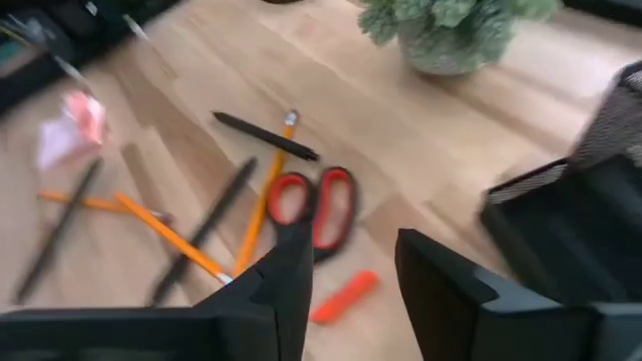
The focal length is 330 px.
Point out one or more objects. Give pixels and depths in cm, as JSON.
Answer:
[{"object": "red-handled scissors", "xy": [313, 205], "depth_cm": 25.1}]

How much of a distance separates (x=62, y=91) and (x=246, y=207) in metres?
0.38

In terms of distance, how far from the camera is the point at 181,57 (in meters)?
0.41

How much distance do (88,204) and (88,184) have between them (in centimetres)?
2.4

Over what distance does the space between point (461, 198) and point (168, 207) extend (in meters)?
0.24

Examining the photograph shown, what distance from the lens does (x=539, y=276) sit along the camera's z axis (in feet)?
0.60

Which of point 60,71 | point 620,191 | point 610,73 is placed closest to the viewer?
point 620,191

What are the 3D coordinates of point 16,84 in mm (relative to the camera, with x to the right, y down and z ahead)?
(-428, -130, 440)

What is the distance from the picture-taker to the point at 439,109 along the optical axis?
269 mm

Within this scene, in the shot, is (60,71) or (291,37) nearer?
(291,37)

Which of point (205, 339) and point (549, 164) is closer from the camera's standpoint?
point (205, 339)

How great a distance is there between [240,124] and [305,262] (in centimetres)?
24.9

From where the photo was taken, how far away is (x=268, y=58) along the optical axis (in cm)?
36.4

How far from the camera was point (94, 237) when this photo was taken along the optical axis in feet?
0.96

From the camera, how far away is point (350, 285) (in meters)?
0.21

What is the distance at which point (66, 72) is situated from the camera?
1.493 ft

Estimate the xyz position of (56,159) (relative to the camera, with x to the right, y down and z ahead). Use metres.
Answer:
(-0.306, -0.022, 0.360)

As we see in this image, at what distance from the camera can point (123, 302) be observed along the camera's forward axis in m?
0.25
